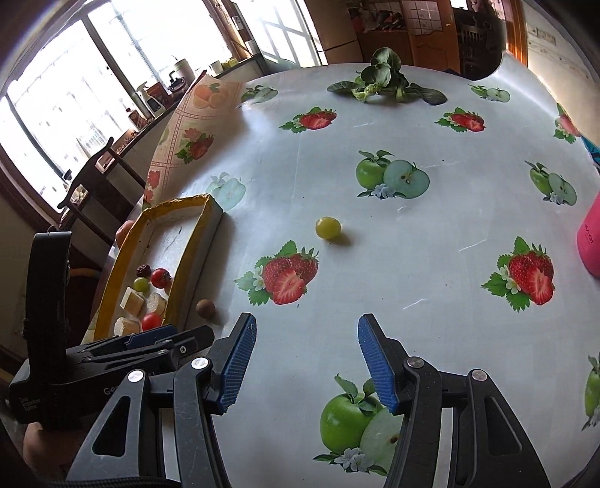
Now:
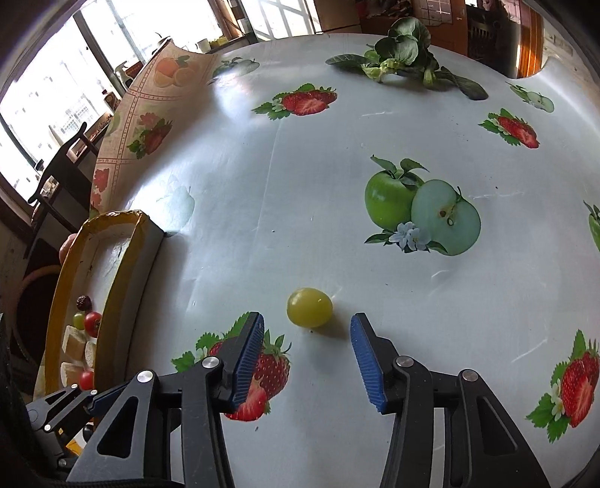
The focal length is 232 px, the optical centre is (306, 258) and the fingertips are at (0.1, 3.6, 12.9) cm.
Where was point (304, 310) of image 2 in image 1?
[325, 227]
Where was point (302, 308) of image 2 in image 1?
[323, 226]
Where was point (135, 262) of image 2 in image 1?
[206, 225]
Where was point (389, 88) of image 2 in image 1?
[372, 106]
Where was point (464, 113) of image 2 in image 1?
[425, 116]
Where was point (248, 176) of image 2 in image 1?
[282, 169]
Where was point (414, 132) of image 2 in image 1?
[387, 134]
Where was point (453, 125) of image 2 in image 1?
[415, 125]
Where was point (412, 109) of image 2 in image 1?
[388, 119]
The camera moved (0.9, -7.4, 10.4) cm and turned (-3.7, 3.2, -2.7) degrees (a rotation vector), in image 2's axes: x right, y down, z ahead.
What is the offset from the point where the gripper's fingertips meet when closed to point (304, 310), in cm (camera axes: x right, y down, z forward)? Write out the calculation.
Match in image 1: (325, 227)
Lens distortion: small
Corrected for the turn = (325, 227) rotated by (3.7, -3.2, 2.7) degrees = (314, 212)
Disparity in y = 212 - 310 = -98 px
Pixels from centre = 212 - 258 = -46 px
Depth = (focal length * move down - pixels from centre * move ahead) / disparity = (232 * (-7.4) - (-46) * 10.4) / (-98) = (-1716.8 - (-478.4)) / (-98) = -1238.4 / (-98) = 12.6 cm
Right of the camera = (x - centre x) * depth / focal length = (304 - 306) * 12.6 / 232 = -0.1 cm
Down from the camera = (y - centre y) * depth / focal length = (310 - 258) * 12.6 / 232 = 2.8 cm
Offset = (right, down, depth) - fingertips = (-0.1, 2.8, 12.6) - (0.1, 3.6, 12.9) = (-0.2, -0.8, -0.3) cm
Between the fingers? yes
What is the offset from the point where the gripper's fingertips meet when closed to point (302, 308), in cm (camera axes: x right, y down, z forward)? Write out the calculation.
Match in image 1: (323, 226)
Lens distortion: small
Corrected for the turn = (323, 226) rotated by (3.7, -3.2, 2.7) degrees = (312, 211)
Disparity in y = 211 - 308 = -97 px
Pixels from centre = 211 - 258 = -47 px
Depth = (focal length * move down - pixels from centre * move ahead) / disparity = (232 * (-7.4) - (-47) * 10.4) / (-97) = (-1716.8 - (-488.8)) / (-97) = -1228 / (-97) = 12.7 cm
Right of the camera = (x - centre x) * depth / focal length = (302 - 306) * 12.7 / 232 = -0.2 cm
Down from the camera = (y - centre y) * depth / focal length = (308 - 258) * 12.7 / 232 = 2.7 cm
Offset = (right, down, depth) - fingertips = (-0.2, 2.7, 12.7) - (0.1, 3.6, 12.9) = (-0.3, -0.9, -0.2) cm
Between the fingers? yes
